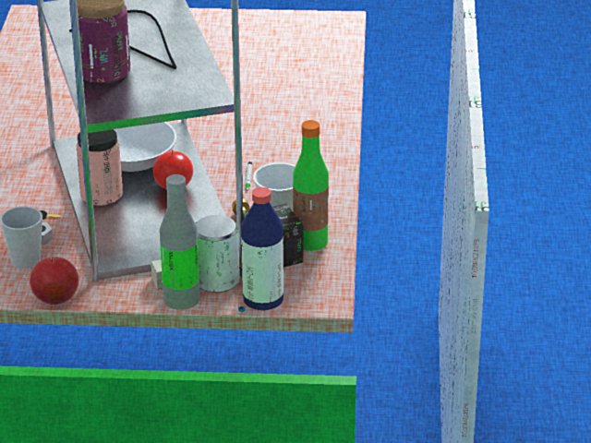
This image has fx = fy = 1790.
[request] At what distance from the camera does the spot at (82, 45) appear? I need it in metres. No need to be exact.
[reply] 2.9 m
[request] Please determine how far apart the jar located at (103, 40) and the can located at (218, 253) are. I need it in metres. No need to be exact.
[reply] 0.4 m
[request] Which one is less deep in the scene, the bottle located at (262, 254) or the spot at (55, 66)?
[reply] the bottle located at (262, 254)
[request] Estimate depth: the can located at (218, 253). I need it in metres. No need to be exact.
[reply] 2.9 m
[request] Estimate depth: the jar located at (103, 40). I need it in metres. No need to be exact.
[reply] 2.9 m
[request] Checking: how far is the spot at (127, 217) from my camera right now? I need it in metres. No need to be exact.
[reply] 3.1 m
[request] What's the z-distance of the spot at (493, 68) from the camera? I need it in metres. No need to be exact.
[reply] 5.2 m
